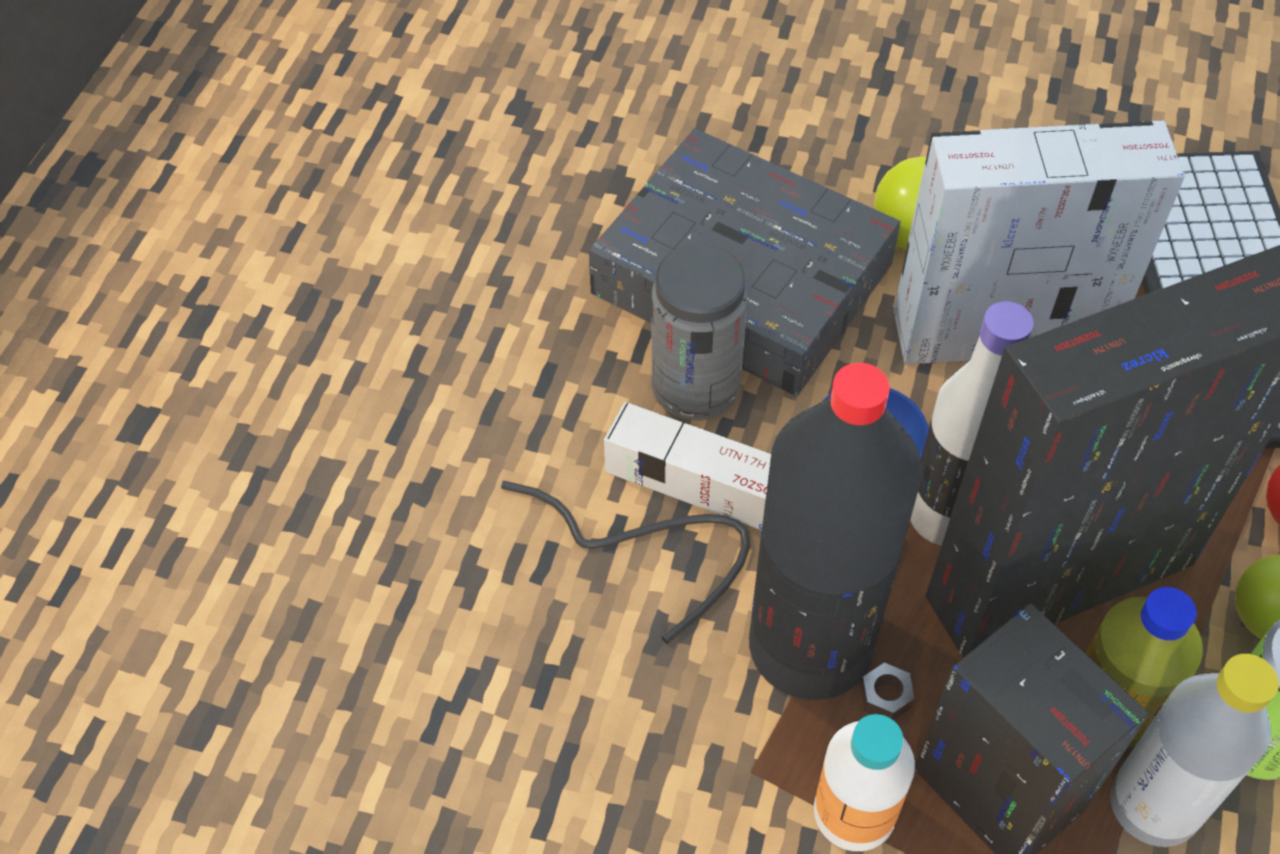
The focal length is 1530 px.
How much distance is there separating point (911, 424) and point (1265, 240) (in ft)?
1.181

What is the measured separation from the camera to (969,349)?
1.205 m

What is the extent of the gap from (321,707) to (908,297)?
536mm

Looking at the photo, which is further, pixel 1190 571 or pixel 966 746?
pixel 1190 571

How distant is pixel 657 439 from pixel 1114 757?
393 millimetres

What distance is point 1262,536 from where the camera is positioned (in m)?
1.129

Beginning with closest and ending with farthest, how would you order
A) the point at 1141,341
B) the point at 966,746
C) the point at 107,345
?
the point at 1141,341, the point at 966,746, the point at 107,345

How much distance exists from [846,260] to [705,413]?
0.553ft

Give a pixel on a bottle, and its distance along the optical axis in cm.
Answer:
[863, 783], 91.9 cm

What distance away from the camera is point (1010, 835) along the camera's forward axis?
37.70 inches

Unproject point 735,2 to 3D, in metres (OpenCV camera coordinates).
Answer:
(0.091, -0.406, 1.462)

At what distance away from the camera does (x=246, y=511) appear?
1.145 meters

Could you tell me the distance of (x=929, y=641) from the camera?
3.542ft

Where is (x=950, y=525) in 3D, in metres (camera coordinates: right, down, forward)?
(0.206, 0.065, 1.011)

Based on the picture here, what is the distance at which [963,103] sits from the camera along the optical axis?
4.539 feet

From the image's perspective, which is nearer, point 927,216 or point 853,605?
point 853,605

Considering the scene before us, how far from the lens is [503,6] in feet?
4.790

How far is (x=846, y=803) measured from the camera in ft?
3.073
